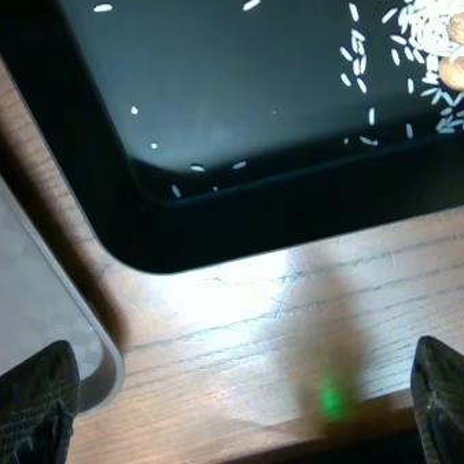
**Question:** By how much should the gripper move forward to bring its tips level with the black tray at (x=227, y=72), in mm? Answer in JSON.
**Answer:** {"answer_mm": 113}

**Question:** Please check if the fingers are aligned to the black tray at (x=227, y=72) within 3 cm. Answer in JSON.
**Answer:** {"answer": false}

